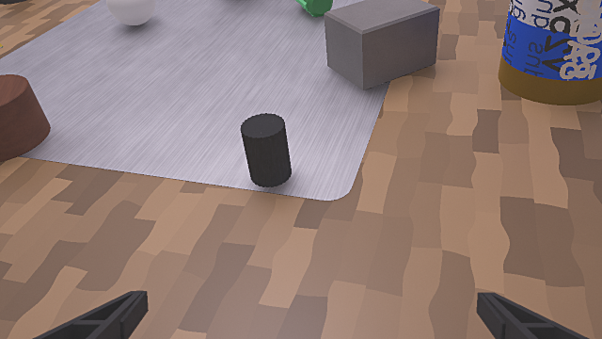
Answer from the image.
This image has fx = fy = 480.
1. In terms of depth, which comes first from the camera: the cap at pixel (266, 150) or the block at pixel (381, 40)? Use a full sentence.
Of the cap at pixel (266, 150) and the block at pixel (381, 40), nearest the camera position is the cap.
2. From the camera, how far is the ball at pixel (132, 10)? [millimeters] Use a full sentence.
In camera coordinates, the ball at pixel (132, 10) has a depth of 396 mm.
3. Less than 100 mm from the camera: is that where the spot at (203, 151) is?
No
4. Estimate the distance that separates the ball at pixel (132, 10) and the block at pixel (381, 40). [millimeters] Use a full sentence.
Measured in 3D, the distance from the ball at pixel (132, 10) to the block at pixel (381, 40) is 227 mm.
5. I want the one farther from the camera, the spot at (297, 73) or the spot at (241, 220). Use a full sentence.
Comparing the spot at (241, 220) and the spot at (297, 73), the more distant object is the spot at (297, 73).
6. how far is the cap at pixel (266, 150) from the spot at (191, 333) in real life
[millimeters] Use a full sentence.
The Euclidean distance from the spot at (191, 333) to the cap at pixel (266, 150) measures 84 mm.
